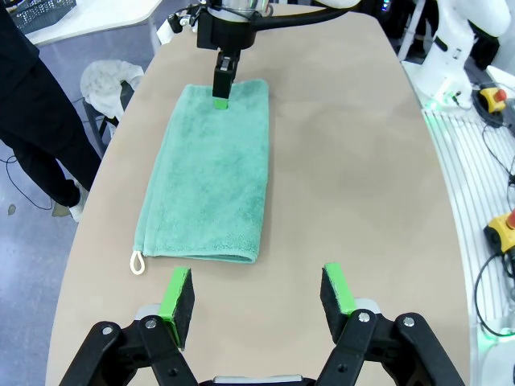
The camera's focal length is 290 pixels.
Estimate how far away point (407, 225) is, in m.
0.398
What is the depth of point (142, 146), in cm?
47.2
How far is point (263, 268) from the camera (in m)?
0.369
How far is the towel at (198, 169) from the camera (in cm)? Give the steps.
Physical size ≈ 18.3 cm
Opposite edges: (154, 164), (268, 177)
Apparent size = √((268 − 154)² + (177 − 164)²) = 115 px
Depth = focal length × physical size / apparent size = 290 × 18.3 / 115 = 46.1 cm
